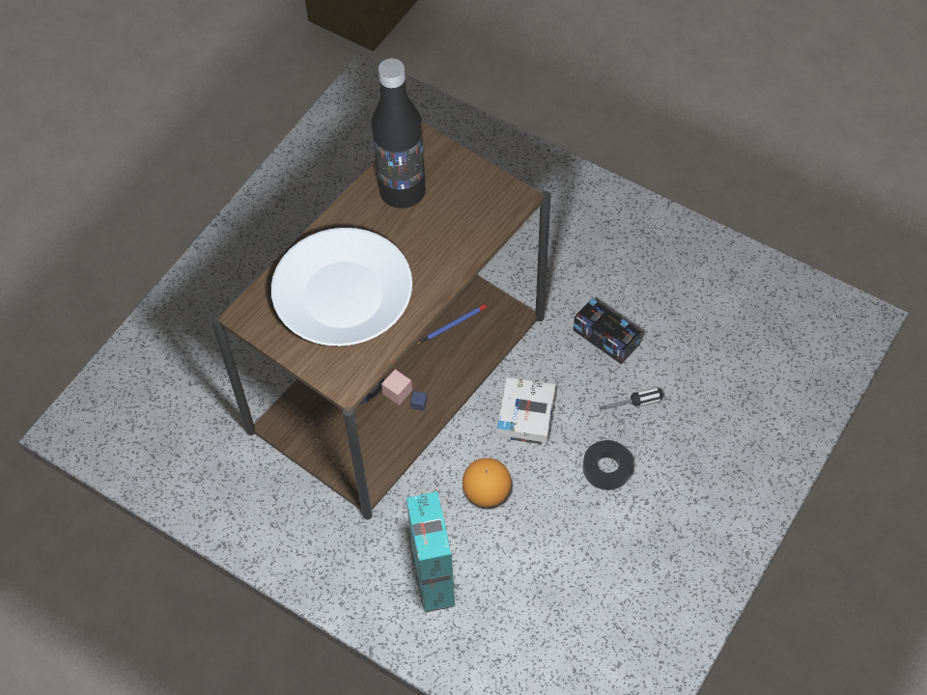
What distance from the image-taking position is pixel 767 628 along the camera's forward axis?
2825 mm

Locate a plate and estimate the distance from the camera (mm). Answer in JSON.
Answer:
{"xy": [341, 287], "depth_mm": 1791}

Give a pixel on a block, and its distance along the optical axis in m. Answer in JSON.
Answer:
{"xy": [418, 401], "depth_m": 2.016}

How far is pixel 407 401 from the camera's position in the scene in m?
2.04

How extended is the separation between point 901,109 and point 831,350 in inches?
63.31

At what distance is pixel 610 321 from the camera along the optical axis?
2063 mm

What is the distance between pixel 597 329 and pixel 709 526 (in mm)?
321

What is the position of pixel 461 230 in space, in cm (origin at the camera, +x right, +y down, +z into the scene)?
(-0.3, -14.9, 183.7)

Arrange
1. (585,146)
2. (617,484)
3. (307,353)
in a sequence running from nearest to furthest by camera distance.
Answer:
(307,353) < (617,484) < (585,146)

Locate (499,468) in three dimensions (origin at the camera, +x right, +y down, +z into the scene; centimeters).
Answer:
(4.8, 16.1, 193.0)

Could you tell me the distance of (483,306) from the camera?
6.919 feet

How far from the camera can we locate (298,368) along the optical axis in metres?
1.74

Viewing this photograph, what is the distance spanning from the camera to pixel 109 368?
6.848 feet

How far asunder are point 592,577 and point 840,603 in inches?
44.03

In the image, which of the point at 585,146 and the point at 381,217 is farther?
the point at 585,146

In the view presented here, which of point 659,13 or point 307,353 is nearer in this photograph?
point 307,353

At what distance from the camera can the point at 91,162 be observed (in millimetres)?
3450

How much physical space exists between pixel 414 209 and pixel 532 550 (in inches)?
18.84

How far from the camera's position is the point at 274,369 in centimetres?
208.1
